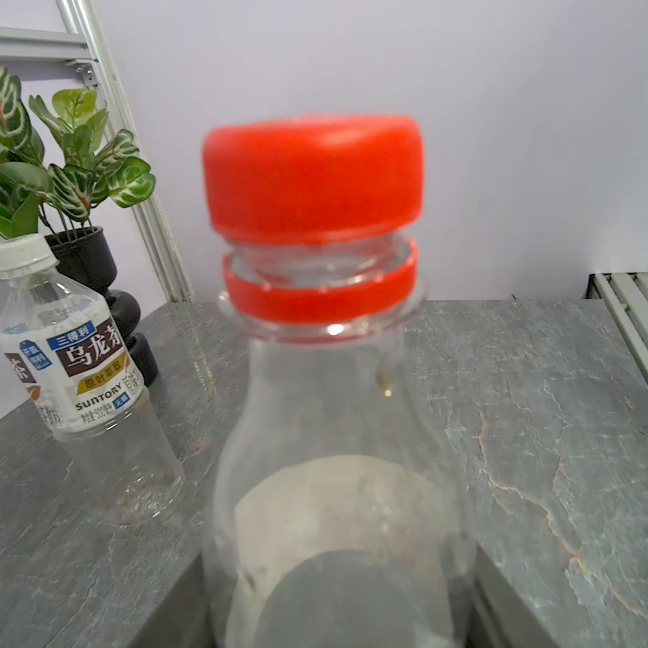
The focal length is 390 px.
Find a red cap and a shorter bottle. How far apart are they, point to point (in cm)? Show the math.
Red cap: pixel (310, 180), depth ≈ 5.4 cm
Shorter bottle: pixel (61, 343), depth ≈ 23.6 cm
Difference across the image ≈ 16.2 cm
Depth difference = 23.6 - 5.4 = 18.2 cm
Straight-line distance = √(difference across the image² + depth difference²) = √(16.2² + 18.2²) = 24.4 cm
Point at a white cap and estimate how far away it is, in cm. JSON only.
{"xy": [22, 255], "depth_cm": 22.8}
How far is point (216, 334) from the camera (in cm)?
58.2
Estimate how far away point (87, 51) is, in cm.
59.6
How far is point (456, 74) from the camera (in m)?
0.491
